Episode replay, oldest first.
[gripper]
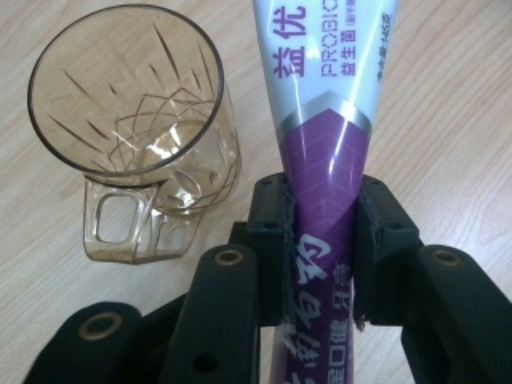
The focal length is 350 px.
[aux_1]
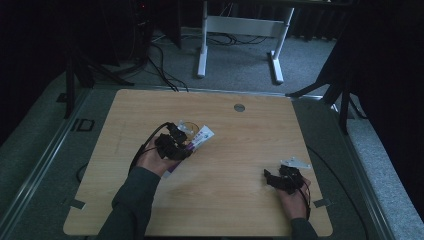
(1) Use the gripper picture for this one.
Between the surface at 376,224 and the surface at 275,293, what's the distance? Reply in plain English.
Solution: The distance from the surface at 376,224 to the surface at 275,293 is 2.8 centimetres.
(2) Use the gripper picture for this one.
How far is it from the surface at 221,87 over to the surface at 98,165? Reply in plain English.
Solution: In the real scene, the surface at 221,87 and the surface at 98,165 are separated by 8.1 centimetres, point to point.
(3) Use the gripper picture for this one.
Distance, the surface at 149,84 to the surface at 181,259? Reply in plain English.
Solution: Measured point to point, the surface at 149,84 and the surface at 181,259 are 10.7 centimetres apart.
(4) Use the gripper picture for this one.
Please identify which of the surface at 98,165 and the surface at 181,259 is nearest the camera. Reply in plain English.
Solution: Weighing the surface at 98,165 against the surface at 181,259 for camera distance, the nearer is the surface at 98,165.
